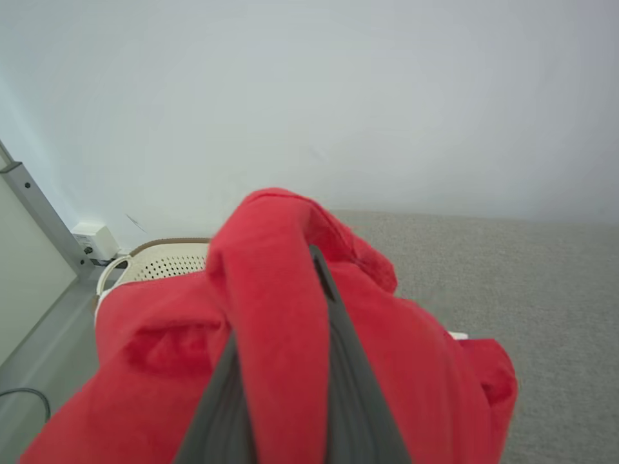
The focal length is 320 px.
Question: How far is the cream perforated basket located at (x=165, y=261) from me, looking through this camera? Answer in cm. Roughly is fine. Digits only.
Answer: 69

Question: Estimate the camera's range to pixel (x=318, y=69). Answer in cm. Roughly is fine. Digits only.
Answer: 41

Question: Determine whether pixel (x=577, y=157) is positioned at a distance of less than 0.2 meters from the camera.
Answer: no

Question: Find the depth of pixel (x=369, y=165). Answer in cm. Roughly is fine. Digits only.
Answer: 48

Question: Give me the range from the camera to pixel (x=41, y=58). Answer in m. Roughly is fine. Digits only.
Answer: 0.48

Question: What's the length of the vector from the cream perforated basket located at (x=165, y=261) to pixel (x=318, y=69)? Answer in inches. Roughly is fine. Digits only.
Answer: 20

